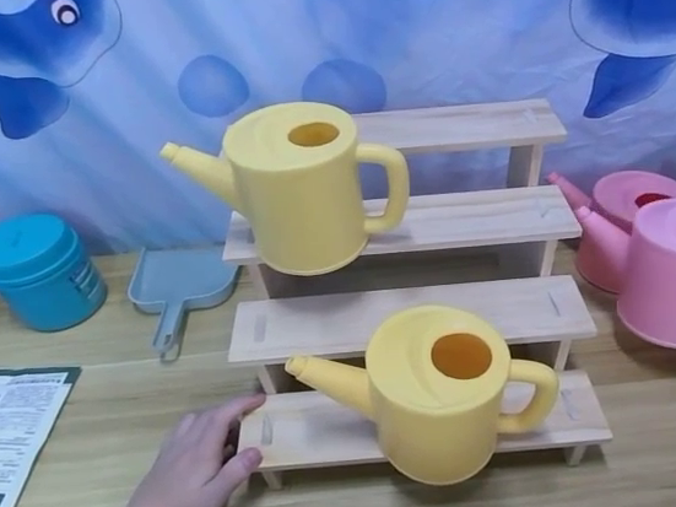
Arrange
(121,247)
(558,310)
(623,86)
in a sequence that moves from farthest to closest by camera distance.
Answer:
(121,247) > (623,86) > (558,310)

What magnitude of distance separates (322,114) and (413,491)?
0.348 m

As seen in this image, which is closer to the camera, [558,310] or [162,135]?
[558,310]

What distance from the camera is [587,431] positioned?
1.488 feet

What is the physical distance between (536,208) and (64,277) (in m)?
0.492

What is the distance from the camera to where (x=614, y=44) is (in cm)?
52.5

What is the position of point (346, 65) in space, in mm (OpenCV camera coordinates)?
(9, -204, 543)

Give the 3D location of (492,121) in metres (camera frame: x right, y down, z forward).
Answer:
(0.136, -0.128, 0.485)

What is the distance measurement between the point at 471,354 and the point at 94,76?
44.5 cm

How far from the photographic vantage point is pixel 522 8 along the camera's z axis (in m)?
0.484

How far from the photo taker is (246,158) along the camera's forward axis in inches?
15.30

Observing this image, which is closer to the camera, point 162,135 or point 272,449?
point 272,449

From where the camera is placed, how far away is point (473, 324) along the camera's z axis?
0.390 meters

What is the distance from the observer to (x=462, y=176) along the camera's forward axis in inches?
26.41

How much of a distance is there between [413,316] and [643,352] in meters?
0.294

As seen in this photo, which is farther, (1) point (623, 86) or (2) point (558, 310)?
(1) point (623, 86)

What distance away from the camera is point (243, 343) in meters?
0.484

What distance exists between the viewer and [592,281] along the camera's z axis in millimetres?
617

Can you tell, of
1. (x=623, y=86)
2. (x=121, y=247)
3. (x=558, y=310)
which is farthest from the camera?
(x=121, y=247)

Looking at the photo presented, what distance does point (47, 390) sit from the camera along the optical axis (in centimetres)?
60.2

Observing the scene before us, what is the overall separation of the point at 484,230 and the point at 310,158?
0.170 m

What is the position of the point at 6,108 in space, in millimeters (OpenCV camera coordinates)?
(-327, -161, 575)

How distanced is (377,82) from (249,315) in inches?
10.98
